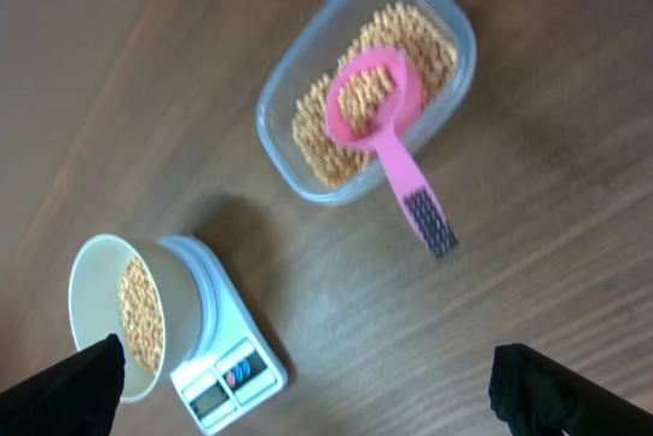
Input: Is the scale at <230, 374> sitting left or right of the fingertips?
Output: left
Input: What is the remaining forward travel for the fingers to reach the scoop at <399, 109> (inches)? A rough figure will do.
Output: 7 inches
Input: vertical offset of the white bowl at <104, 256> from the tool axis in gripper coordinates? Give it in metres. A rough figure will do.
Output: down by 0.14 metres
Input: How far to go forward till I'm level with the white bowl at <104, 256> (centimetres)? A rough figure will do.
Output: 30 centimetres
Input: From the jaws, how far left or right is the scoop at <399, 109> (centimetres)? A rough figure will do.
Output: right by 5 centimetres
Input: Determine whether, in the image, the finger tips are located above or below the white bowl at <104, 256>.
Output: below
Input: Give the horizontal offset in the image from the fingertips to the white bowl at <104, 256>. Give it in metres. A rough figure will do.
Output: left by 0.23 metres
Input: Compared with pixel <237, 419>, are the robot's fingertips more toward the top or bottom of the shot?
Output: top
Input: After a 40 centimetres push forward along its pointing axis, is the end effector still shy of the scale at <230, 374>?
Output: no
